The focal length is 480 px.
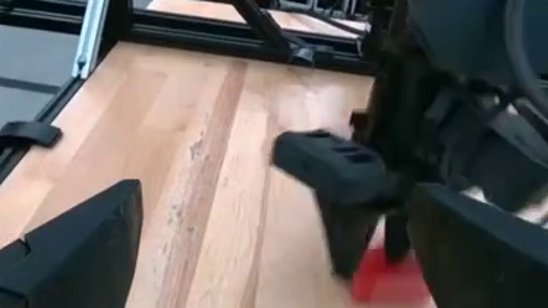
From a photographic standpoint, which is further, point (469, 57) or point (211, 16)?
point (211, 16)

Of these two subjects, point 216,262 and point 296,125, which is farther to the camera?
point 296,125

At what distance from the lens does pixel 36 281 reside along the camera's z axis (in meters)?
0.061

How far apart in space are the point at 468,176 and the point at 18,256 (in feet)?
0.793

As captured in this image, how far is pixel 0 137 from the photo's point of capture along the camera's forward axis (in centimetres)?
42.6

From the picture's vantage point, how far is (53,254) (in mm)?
67

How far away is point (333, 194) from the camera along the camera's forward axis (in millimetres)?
234

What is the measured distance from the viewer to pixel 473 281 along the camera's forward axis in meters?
0.086

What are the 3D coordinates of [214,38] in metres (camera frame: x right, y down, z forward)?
(-0.081, -0.155, 0.625)

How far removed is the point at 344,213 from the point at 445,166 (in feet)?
0.204

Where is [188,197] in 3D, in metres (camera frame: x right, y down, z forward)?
(-0.075, 0.037, 0.411)

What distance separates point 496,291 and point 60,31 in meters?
0.655

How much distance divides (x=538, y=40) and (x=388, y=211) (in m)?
0.114

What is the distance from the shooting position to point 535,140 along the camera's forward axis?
0.812 feet

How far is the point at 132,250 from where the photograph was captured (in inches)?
3.80

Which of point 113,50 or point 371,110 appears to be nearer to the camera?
point 371,110

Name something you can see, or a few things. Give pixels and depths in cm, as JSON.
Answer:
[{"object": "block", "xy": [393, 276], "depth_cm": 34.7}]

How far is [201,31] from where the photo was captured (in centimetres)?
63.6
